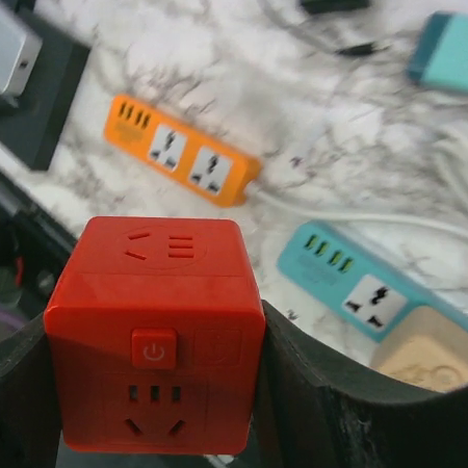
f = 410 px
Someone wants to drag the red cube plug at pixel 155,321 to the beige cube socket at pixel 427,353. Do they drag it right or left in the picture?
right
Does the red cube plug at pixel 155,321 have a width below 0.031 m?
no
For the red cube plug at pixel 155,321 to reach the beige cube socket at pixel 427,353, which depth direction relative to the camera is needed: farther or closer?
farther
